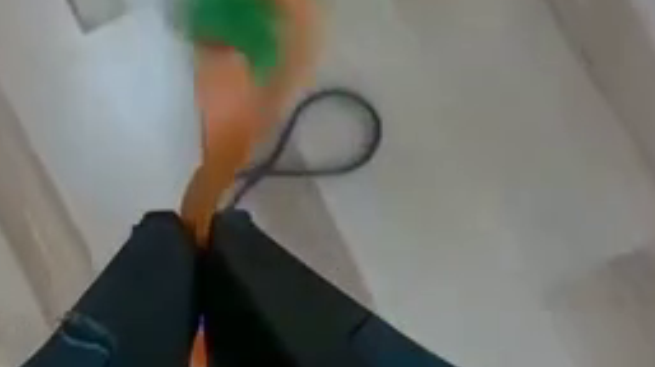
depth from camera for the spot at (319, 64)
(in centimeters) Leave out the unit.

25.3

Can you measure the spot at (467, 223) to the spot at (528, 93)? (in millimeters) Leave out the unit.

41

